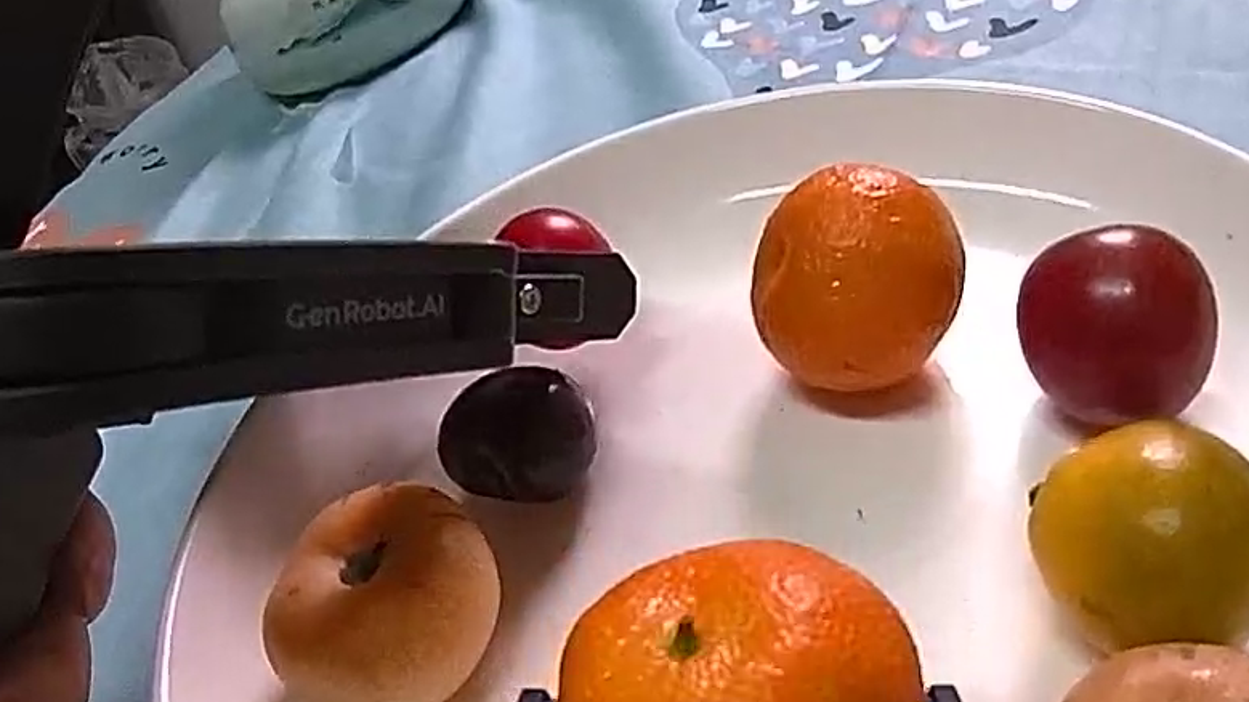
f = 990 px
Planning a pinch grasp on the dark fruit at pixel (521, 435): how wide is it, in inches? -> I'd estimate 1.3 inches.
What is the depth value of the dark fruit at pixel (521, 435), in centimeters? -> 19.2 centimeters, roughly.
